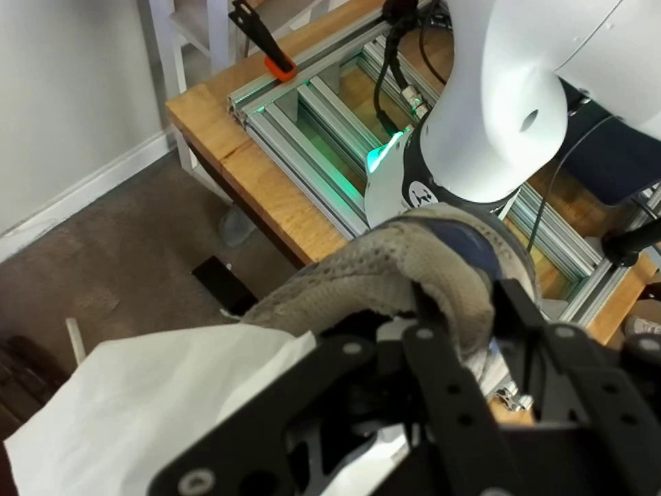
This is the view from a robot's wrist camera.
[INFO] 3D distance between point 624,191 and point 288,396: 0.660 m
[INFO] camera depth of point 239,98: 0.611 m
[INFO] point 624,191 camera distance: 0.625 m
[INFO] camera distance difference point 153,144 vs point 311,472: 1.352 m
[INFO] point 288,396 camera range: 0.103 m
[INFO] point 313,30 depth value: 0.667 m
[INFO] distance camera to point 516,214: 0.641 m
